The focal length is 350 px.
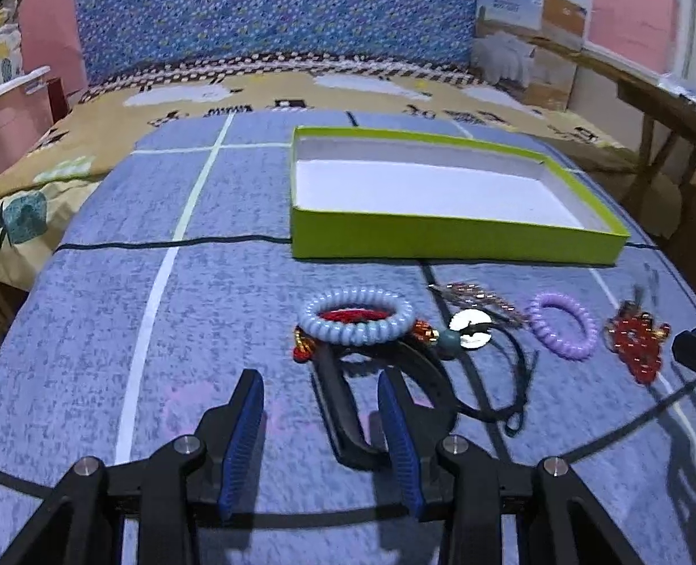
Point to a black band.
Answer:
[353,425]

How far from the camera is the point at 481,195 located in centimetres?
29.3

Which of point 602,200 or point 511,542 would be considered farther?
point 602,200

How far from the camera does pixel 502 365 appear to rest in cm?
16.1

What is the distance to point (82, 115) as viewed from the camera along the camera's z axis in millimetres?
667

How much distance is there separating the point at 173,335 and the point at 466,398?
141 mm

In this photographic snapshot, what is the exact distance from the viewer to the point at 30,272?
40.5 centimetres

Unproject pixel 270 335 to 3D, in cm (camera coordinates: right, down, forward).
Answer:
(-3.7, 2.5, 16.3)

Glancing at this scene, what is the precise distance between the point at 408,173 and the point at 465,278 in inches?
5.47

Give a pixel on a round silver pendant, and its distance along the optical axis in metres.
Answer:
(475, 338), 0.171 metres

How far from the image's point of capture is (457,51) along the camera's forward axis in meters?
1.296

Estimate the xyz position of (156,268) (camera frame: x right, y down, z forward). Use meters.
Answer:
(-0.113, -0.008, 0.185)

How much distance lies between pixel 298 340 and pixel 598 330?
194 mm

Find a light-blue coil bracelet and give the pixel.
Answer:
(355, 321)

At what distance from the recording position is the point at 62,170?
0.405m

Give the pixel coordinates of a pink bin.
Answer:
(12,130)

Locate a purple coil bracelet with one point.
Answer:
(562, 326)

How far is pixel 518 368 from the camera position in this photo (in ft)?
0.525

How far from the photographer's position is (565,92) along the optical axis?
1111 mm

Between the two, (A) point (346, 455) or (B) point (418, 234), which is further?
(B) point (418, 234)

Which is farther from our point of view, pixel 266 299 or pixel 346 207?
pixel 346 207

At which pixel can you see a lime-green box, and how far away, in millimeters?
[455,233], 204 millimeters

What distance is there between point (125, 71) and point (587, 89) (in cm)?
191.2
